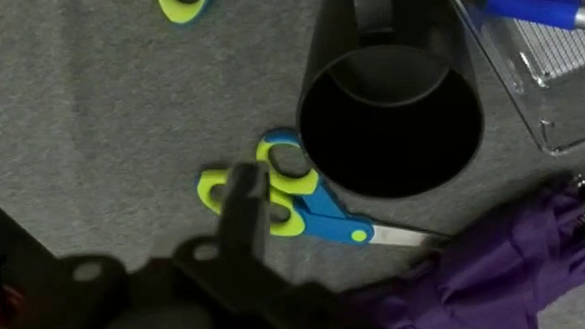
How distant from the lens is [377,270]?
0.489 metres

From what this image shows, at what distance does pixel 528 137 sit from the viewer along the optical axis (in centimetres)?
40.0

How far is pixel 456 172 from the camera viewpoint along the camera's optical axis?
296 mm

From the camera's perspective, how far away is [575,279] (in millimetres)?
409

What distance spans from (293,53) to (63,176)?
19.1cm

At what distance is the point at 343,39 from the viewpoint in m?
0.276

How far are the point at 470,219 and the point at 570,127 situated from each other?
0.307ft

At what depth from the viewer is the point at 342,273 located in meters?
0.495

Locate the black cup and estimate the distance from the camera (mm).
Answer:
(393, 69), 346 mm

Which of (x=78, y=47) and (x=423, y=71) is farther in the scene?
(x=78, y=47)

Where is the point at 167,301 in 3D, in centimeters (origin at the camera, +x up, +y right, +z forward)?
(-2.3, -2.1, 11.3)

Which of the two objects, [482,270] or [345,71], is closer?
[345,71]

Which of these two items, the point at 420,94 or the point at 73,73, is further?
the point at 73,73

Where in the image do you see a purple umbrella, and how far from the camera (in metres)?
(520,260), 0.413 metres

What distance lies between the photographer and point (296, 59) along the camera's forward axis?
15.38 inches

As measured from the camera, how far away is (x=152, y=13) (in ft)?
1.264

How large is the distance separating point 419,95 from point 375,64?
29 mm

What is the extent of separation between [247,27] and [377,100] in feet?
0.289

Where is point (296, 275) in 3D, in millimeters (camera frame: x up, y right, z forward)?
(-82, 3, 501)
